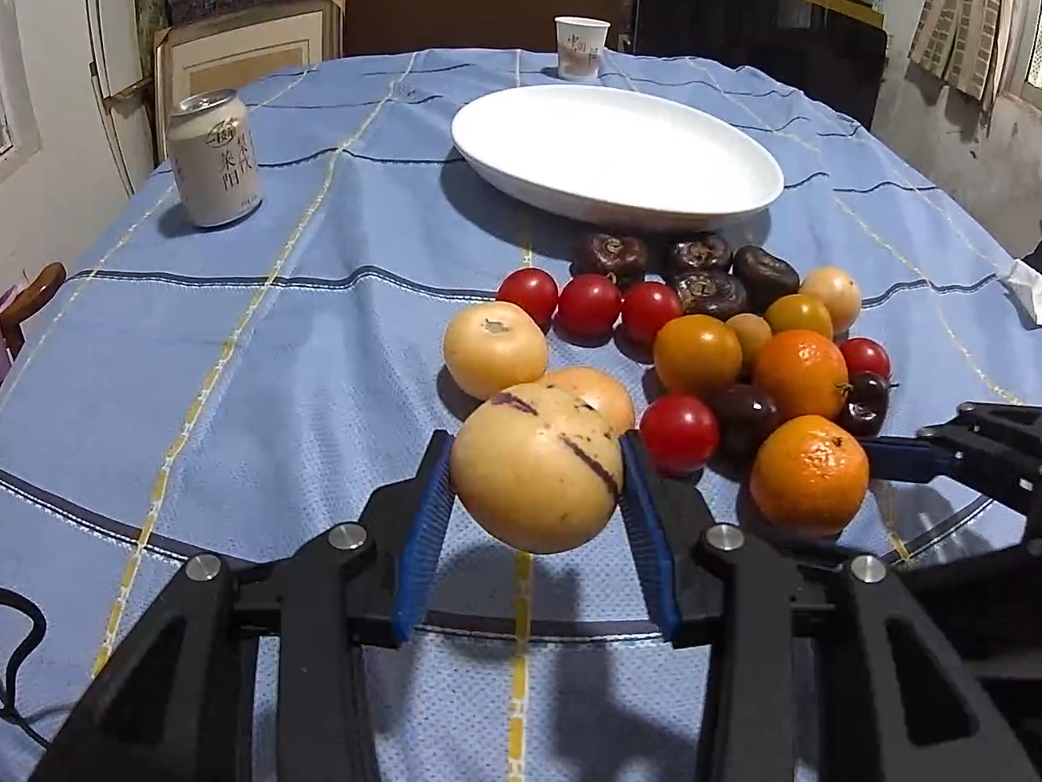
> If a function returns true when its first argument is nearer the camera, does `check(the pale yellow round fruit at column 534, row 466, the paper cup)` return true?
yes
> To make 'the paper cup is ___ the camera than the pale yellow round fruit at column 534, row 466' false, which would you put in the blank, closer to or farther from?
closer to
